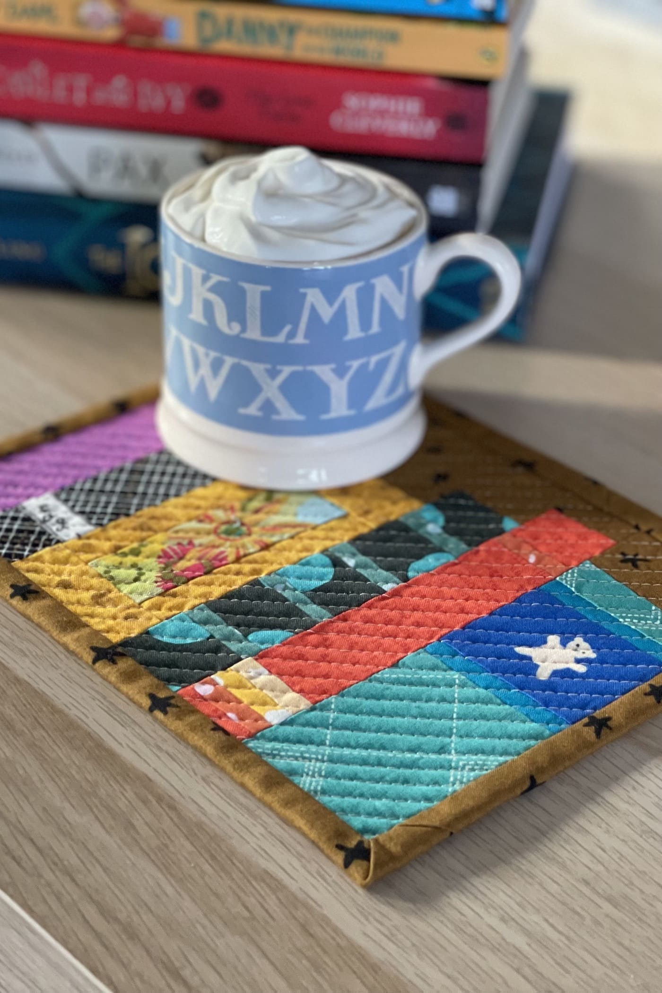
How far into the scene is the mug base rim, counting from the camera?
(1) 0.074m
(2) 0.300m
(3) 0.607m
(4) 0.149m
(3) 0.607m

does the yellow patchwork strip seen at [151, 521] exceed 0.89m in distance from the camera
(1) No
(2) Yes
(1) No

What's the depth to the blue and white mug?
(1) 1.698m
(2) 2.887m
(3) 0.588m
(4) 0.999m
(3) 0.588m

Is it the case that the point at [484, 497] lies farther from the camera than the teal book seen at [513, 225]?
(1) Yes
(2) No
(2) No

